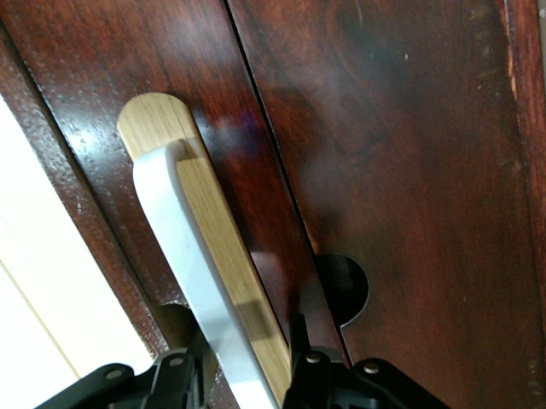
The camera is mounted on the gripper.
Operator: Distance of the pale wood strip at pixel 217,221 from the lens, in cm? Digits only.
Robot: 13.8
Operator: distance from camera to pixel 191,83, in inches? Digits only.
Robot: 5.0
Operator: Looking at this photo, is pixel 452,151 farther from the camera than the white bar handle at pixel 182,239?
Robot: yes
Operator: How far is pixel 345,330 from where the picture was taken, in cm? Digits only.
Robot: 16.5
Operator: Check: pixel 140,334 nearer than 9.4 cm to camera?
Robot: no
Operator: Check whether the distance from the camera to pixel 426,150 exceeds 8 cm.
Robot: yes
